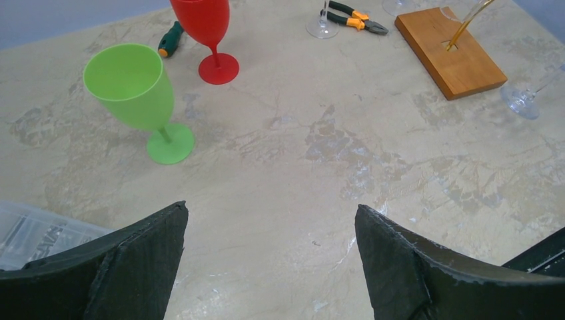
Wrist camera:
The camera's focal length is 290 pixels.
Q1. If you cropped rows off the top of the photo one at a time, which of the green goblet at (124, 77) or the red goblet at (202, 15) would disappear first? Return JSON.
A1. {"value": "the red goblet"}

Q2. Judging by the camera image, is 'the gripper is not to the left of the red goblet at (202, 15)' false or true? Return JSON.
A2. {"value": "true"}

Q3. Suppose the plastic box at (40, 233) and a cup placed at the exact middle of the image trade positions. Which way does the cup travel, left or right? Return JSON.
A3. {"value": "left"}

